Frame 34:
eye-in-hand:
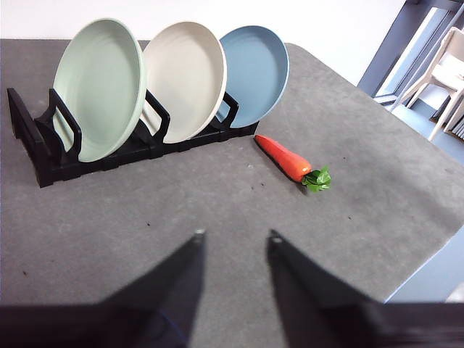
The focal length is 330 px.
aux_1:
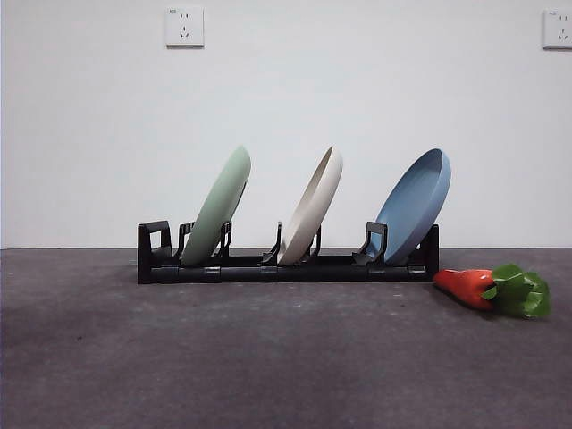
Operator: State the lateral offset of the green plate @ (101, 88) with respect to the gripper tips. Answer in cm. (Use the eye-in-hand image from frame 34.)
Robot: 19.8 cm left.
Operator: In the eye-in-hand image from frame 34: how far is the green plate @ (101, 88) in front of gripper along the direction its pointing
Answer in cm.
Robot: About 38.3 cm.
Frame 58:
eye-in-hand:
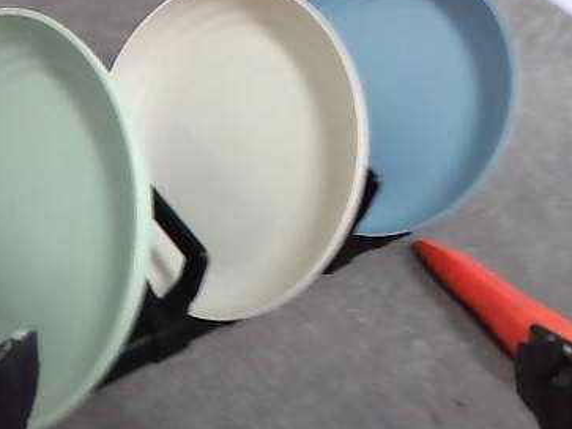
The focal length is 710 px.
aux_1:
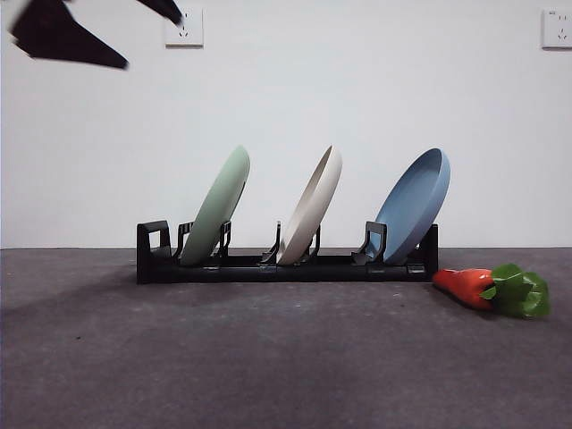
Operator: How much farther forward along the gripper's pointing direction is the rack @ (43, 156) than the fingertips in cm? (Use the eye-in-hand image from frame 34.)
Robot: About 27.7 cm.
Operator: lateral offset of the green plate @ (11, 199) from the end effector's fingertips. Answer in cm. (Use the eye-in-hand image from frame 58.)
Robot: 14.3 cm left.
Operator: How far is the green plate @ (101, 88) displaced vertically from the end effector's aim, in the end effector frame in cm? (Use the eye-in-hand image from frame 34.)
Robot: 2.1 cm up.
